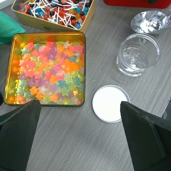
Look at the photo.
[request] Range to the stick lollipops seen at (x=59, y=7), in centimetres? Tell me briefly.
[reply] Maybe 37.7cm.
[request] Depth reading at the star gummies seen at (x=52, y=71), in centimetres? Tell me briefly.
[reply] Depth: 34.0cm.
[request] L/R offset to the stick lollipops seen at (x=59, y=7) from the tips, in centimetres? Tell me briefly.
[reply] Just about 5.7cm left.
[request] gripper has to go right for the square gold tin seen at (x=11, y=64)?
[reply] No.
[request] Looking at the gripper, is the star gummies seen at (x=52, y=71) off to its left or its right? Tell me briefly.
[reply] I'm going with left.
